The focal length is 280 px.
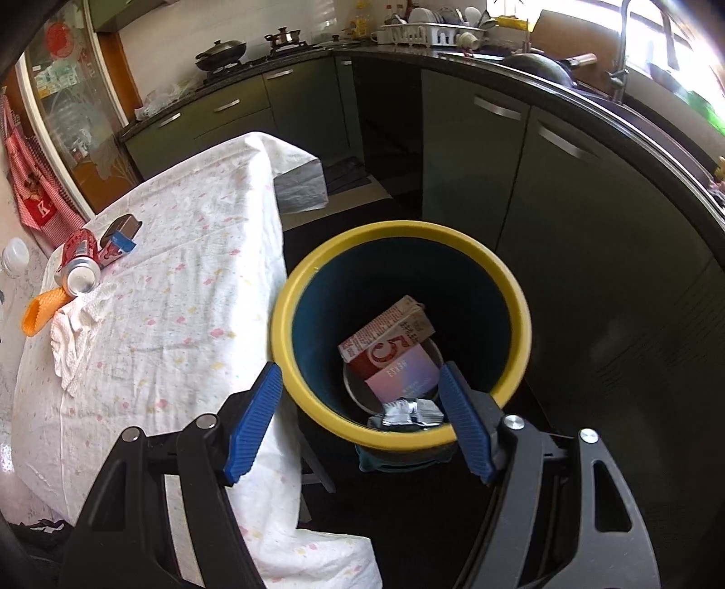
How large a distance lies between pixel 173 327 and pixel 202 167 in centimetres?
30.1

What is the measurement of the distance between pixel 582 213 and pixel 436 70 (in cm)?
50.0

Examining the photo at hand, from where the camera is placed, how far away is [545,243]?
46.6cm

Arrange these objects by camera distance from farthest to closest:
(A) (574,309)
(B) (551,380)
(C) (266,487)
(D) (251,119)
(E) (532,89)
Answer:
1. (D) (251,119)
2. (B) (551,380)
3. (A) (574,309)
4. (E) (532,89)
5. (C) (266,487)

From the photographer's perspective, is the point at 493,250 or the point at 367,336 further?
the point at 493,250

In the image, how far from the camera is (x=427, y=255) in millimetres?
303

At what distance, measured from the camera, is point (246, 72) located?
0.984 metres

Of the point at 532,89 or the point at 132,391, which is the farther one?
the point at 532,89

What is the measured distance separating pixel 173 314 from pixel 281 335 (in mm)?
102

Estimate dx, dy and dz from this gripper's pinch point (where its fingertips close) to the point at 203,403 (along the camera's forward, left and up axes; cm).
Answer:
(2.8, 10.7, -3.5)

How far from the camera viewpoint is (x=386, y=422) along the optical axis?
0.733 feet

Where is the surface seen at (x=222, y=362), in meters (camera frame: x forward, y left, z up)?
(0.174, 0.096, -0.046)

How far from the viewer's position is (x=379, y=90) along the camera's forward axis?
851 mm

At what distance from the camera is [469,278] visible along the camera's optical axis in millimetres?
281

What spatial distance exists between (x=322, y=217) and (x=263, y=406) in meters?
1.310

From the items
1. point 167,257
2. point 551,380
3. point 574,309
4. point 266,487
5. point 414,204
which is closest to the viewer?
point 266,487

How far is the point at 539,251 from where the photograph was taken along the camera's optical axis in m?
0.492

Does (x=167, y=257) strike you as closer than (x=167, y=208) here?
Yes

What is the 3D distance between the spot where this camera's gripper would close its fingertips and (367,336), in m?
0.206

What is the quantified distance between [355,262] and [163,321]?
20.9 cm

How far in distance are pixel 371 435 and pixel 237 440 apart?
12.9 centimetres

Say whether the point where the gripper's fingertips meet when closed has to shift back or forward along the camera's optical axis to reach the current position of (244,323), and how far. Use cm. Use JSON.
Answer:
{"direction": "forward", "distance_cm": 7.0}

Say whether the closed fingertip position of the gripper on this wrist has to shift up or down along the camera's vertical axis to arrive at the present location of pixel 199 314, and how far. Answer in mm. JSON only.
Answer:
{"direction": "up", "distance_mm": 23}

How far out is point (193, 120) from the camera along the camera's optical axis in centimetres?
106.3

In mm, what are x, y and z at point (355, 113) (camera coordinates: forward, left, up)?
(1219, 26, 948)

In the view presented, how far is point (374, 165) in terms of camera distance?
1.311 m

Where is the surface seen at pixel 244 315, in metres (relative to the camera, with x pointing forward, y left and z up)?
(0.202, 0.090, -0.014)
